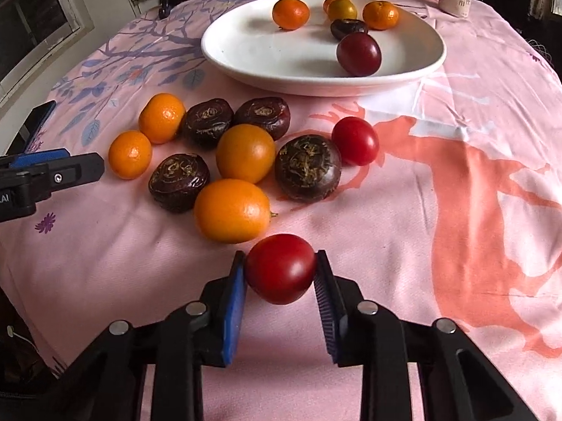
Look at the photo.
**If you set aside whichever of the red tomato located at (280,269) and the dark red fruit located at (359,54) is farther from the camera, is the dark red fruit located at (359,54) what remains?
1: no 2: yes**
1

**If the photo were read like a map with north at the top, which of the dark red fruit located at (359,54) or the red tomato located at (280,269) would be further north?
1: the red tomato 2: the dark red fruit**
2

